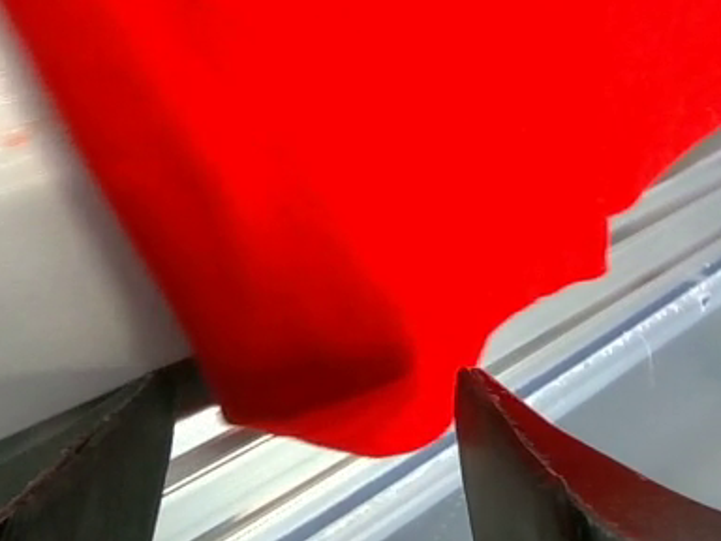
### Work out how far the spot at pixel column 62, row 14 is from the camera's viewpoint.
About 9.7 centimeters.

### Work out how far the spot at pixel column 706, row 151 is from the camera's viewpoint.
About 25.5 centimeters.

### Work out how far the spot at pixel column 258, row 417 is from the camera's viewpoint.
About 15.9 centimeters.

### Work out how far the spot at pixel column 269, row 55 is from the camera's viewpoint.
About 11.8 centimeters.

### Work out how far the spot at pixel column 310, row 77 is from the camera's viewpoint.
About 12.6 centimeters.

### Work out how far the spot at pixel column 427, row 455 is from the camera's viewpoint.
About 22.5 centimeters.

